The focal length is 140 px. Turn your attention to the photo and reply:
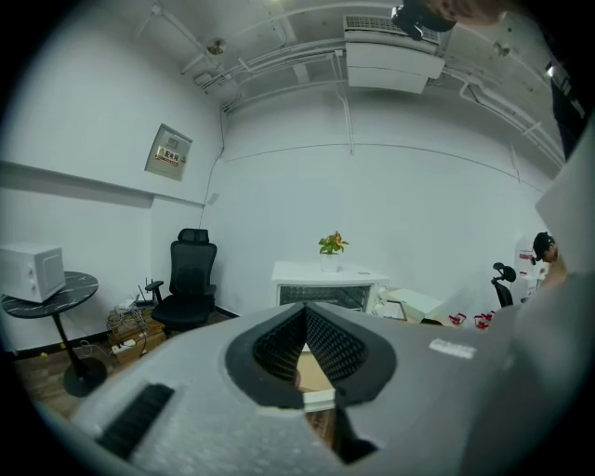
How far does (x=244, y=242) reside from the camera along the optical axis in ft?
5.026

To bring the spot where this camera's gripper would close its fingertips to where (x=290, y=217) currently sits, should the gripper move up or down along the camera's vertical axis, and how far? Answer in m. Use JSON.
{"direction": "up", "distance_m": 0.238}

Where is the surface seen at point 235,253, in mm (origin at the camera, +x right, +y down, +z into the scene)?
(-776, 211, 1564)

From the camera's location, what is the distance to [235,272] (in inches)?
61.63

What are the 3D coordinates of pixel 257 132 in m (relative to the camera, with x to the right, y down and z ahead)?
(-0.571, -1.334, 1.529)

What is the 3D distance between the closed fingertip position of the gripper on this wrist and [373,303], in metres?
0.458

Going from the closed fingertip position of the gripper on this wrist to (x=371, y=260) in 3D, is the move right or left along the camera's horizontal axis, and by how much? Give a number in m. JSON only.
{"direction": "right", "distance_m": 0.619}

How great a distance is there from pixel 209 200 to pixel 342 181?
63.76 inches

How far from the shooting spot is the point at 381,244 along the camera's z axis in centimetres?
114.6

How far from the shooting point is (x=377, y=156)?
45.41 inches

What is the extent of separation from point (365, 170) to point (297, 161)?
0.701m

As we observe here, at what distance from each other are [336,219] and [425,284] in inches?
41.46

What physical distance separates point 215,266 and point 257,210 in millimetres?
968

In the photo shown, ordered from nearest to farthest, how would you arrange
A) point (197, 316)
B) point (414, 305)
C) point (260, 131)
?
point (414, 305) → point (197, 316) → point (260, 131)

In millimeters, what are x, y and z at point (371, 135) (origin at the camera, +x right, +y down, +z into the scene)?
(715, -1026, 1165)

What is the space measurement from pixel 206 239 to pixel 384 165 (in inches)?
76.41

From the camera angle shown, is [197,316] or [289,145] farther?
[289,145]

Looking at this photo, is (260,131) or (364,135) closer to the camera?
(364,135)

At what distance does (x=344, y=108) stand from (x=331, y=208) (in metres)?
1.160

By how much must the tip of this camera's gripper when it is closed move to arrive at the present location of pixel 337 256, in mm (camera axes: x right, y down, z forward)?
(121, 21, 386)

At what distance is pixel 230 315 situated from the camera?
5.254 ft

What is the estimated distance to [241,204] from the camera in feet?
5.101

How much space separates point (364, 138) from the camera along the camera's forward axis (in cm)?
118.6

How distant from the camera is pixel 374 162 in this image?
1165 millimetres

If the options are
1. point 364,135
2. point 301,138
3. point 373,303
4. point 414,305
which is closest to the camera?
point 373,303

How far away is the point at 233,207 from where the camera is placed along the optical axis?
1.585 metres

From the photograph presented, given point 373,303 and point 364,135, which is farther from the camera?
point 364,135
